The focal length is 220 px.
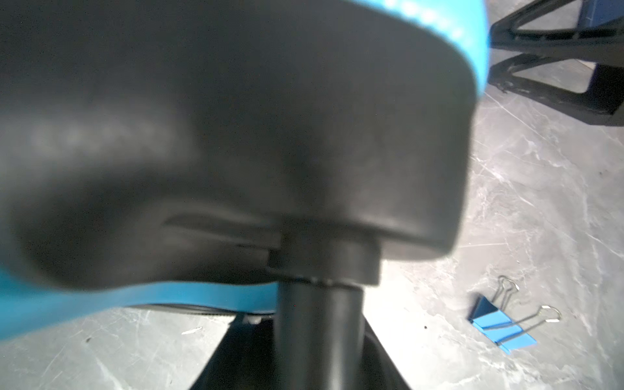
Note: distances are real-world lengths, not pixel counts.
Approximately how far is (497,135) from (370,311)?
282 mm

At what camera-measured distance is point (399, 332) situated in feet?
0.781

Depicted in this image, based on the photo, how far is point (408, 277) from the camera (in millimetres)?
249

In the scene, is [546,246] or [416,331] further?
[546,246]

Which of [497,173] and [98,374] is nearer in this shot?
[98,374]

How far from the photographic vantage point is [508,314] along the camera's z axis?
25.5 cm

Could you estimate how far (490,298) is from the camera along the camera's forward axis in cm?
25.7

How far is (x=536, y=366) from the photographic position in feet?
0.817

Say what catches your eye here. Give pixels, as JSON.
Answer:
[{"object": "black wheel mount", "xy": [304, 152]}]

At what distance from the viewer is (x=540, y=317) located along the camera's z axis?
0.852 ft

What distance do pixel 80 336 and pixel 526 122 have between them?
0.579m

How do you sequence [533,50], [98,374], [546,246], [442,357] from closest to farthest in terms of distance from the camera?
[533,50]
[98,374]
[442,357]
[546,246]

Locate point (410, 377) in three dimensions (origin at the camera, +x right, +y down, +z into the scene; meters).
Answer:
(0.119, 0.179, 0.231)

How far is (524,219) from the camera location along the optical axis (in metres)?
0.280

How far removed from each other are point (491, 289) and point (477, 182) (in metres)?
0.123

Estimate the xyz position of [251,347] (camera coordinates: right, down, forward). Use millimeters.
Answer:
(-13, 37, 58)

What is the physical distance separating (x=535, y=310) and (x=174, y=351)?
0.406 meters

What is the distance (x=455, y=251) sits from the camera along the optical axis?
0.261 meters
